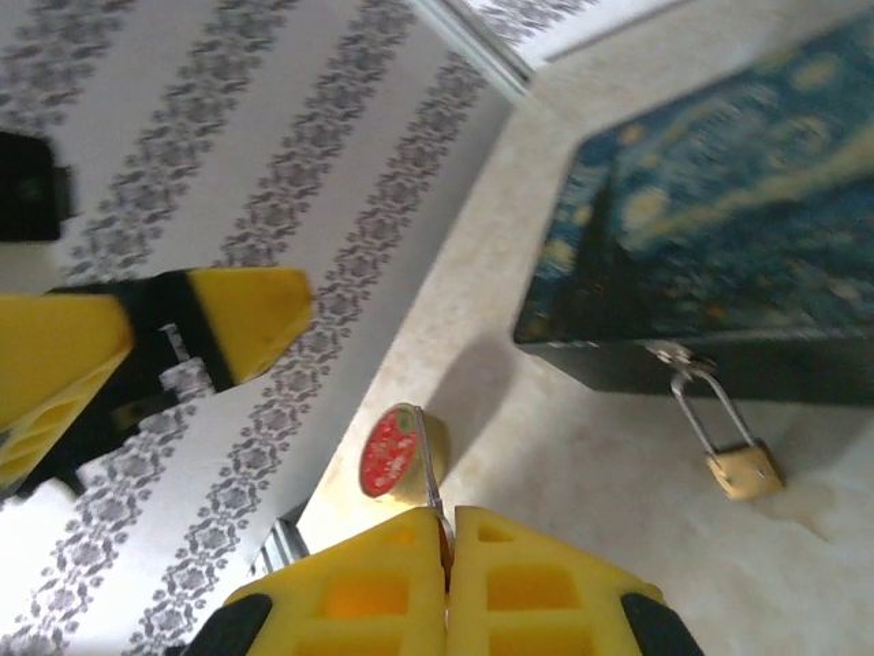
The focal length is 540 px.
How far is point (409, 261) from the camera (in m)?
0.784
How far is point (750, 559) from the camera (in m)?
0.271
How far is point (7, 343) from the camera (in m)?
0.127
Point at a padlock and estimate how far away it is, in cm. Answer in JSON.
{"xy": [744, 470], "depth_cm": 27.4}
